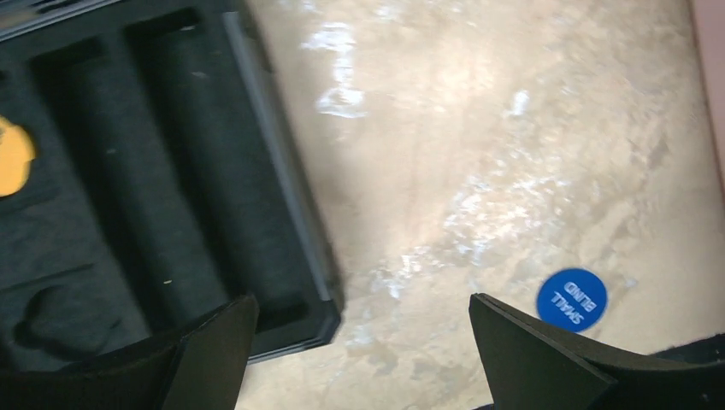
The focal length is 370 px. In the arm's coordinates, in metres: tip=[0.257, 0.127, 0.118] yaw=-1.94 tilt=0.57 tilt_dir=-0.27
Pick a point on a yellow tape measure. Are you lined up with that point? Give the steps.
Yellow tape measure: pixel (16, 144)
Where the gripper would land: (373, 236)
Error right in the image ≈ -0.204 m
Error up in the image ≈ 0.062 m
Image right, in the arm's axes = (cos(yaw), sin(yaw)) = (cos(-1.94), sin(-1.94)) = (-0.361, -0.933)
Image up, in the arm's axes = (-sin(yaw), cos(yaw)) = (0.933, -0.361)
Move = error right × image right + error up × image up = -0.204 × (-0.361, -0.933) + 0.062 × (0.933, -0.361) = (0.131, 0.168) m
New position = tip + move = (0.257, 0.127) + (0.131, 0.168) = (0.388, 0.295) m
Distance to move = √(0.131² + 0.168²) = 0.213 m
Lined up (within 0.02 m)? 0.213 ≥ 0.02, so no
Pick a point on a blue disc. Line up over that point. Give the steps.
Blue disc: pixel (572, 292)
Where the gripper would land: (373, 236)
Error right in the image ≈ 0.140 m
Error up in the image ≈ -0.040 m
Image right, in the arm's axes = (cos(yaw), sin(yaw)) = (cos(-1.94), sin(-1.94)) = (-0.361, -0.933)
Image up, in the arm's axes = (-sin(yaw), cos(yaw)) = (0.933, -0.361)
Move = error right × image right + error up × image up = 0.140 × (-0.361, -0.933) + (-0.040) × (0.933, -0.361) = (-0.088, -0.116) m
New position = tip + move = (0.257, 0.127) + (-0.088, -0.116) = (0.169, 0.011) m
Distance to move = √((-0.088)² + (-0.116)²) = 0.146 m
Lined up to begin with (within 0.02 m)? 0.146 ≥ 0.02, so no
